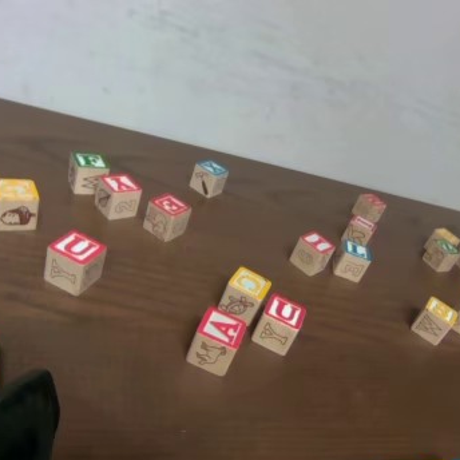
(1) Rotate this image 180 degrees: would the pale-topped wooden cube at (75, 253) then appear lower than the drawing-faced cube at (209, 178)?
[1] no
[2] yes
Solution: [1] no
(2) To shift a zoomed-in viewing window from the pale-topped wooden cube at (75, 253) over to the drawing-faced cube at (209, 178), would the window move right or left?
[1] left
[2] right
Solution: [2] right
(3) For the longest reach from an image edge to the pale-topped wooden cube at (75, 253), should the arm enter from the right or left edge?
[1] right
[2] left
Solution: [1] right
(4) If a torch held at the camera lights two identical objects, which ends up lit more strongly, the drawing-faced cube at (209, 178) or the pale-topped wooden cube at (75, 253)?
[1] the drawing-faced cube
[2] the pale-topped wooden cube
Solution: [2] the pale-topped wooden cube
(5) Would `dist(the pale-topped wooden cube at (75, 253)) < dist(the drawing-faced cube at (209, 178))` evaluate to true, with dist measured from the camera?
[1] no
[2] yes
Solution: [2] yes
